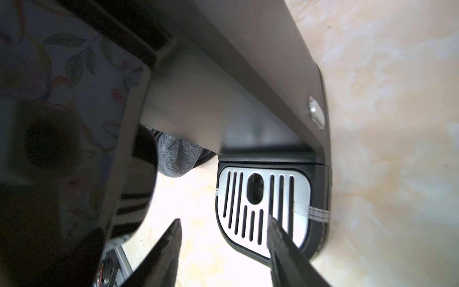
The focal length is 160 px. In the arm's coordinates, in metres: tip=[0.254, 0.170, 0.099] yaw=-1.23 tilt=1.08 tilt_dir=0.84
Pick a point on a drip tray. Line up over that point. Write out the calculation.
Drip tray: at (255, 192)
Going straight down, the gripper lands at: (286, 224)
Offset right in the image ≈ -0.021 m
Offset up in the image ≈ 0.027 m
Image right, in the arm's axes = (cos(yaw), sin(yaw)) = (cos(-1.23), sin(-1.23)) = (0.334, -0.942)
Image up, in the arm's axes = (-sin(yaw), cos(yaw)) = (0.942, 0.334)
Move = offset right * image right + offset up * image up = -0.021 * (0.334, -0.942) + 0.027 * (0.942, 0.334) = (0.018, 0.029) m
New position = tip + move = (0.254, 0.170) + (0.018, 0.029) = (0.272, 0.199) m
Length of the move = sqrt(0.018^2 + 0.029^2) = 0.034 m
Already lined up (within 0.02 m)? 0.034 >= 0.02, so no
